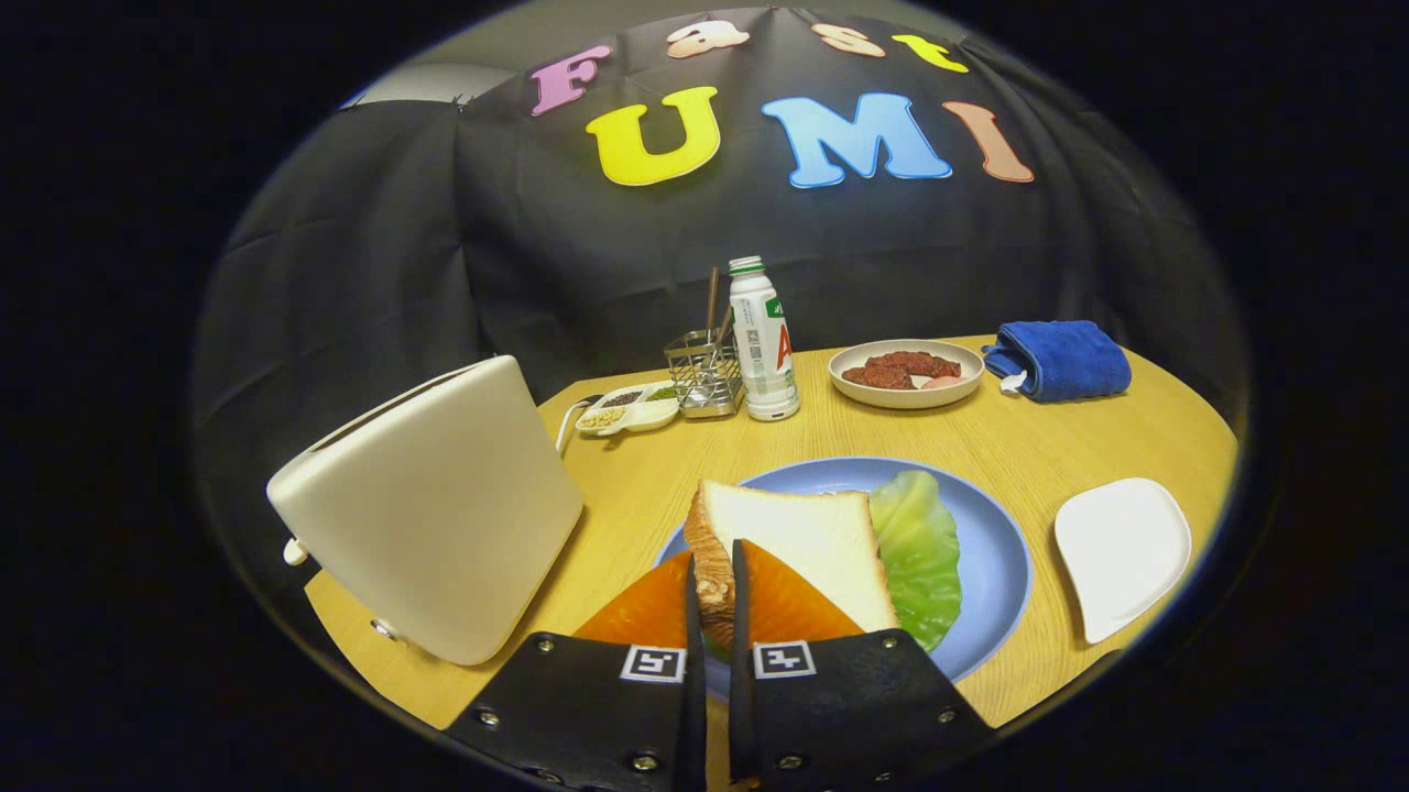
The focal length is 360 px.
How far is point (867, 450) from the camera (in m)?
0.31
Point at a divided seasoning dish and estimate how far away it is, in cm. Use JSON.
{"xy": [639, 408], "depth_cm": 48.9}
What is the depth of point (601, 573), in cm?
22.1
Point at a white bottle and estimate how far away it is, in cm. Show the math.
Position in the image: (761, 326)
Endpoints: (736, 342), (788, 334)
Size in pixels = sqrt((788 - 736)^2 + (342 - 334)^2) = 53 px
Actual size ≈ 5.8 cm
Depth = focal length * actual size / size in pixels = 360 * 5.8 / 53 = 39.4 cm
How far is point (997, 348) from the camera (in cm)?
36.8
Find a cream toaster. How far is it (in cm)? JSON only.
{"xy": [427, 502], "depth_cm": 13.2}
